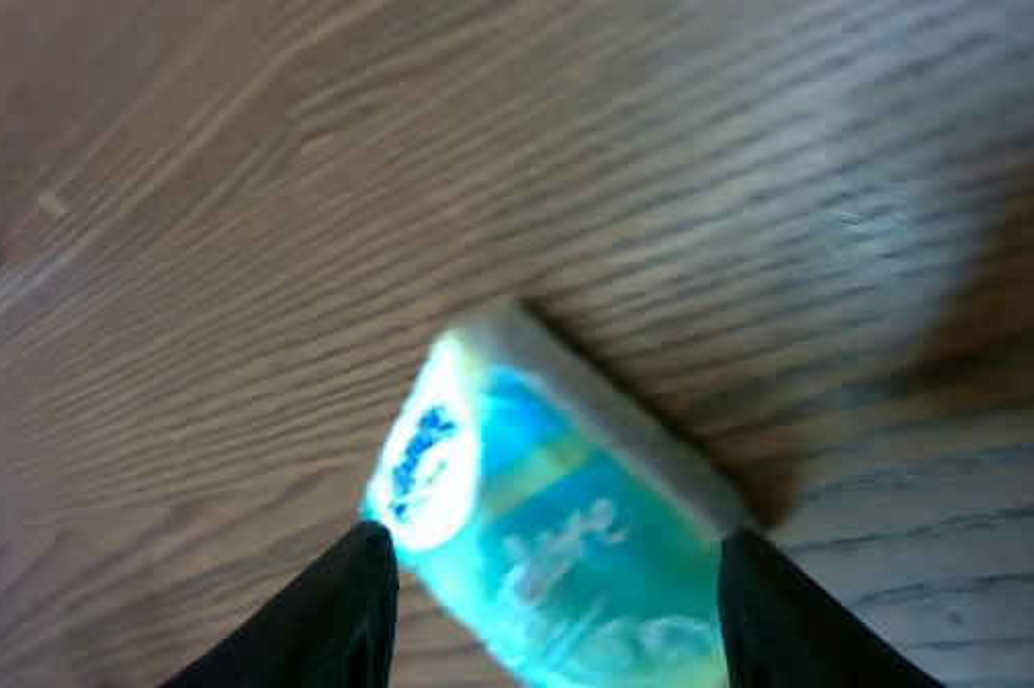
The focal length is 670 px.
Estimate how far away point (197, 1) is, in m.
0.17
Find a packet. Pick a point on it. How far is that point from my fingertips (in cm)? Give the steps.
Where the fingertips would meet: pixel (572, 560), depth ≈ 9.5 cm
Packet: pixel (537, 514), depth ≈ 11.1 cm
Forward = object depth - fingertip depth = 11.1 - 9.5 = 1.6 cm
Right of the fingertips ≈ -0.6 cm
Down from the fingertips ≈ -0.2 cm
Distance = √(forward² + right² + down²) = √(1.6² + (-0.6)² + (-0.2)²) = 1.7 cm
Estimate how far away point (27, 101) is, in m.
0.23
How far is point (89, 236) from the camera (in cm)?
22.6
